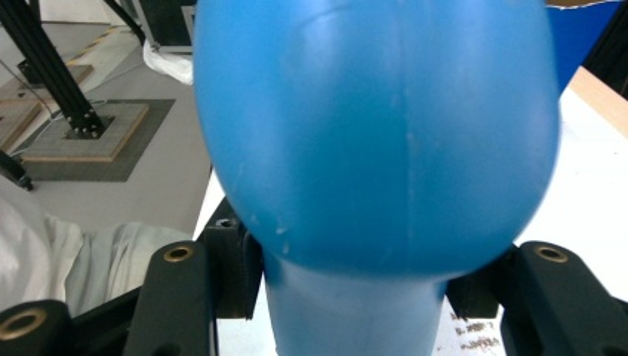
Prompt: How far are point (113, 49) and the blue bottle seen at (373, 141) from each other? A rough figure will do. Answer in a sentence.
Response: In the real scene, point (113, 49) and the blue bottle seen at (373, 141) are separated by 2.7 m, point to point.

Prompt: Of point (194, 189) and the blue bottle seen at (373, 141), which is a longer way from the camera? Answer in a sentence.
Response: In terms of distance to the camera, between point (194, 189) and the blue bottle seen at (373, 141) the larger belongs to point (194, 189).

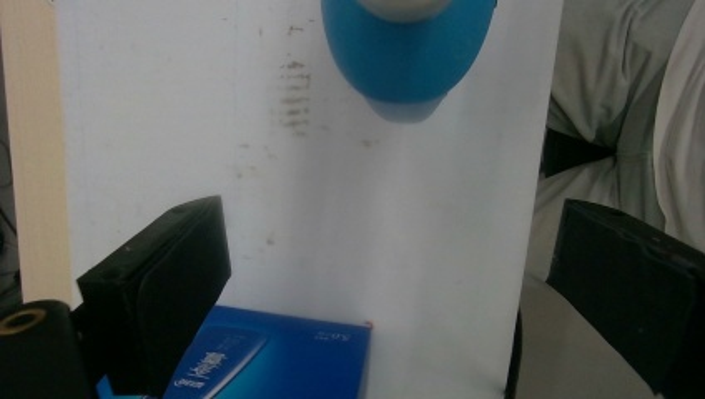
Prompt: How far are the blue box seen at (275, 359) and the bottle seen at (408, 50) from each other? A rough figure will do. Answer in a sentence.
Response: In the real scene, the blue box seen at (275, 359) and the bottle seen at (408, 50) are separated by 0.3 m, point to point.

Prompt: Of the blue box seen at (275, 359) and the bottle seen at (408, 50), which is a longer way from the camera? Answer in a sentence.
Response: In terms of distance to the camera, between the blue box seen at (275, 359) and the bottle seen at (408, 50) the larger belongs to the blue box.

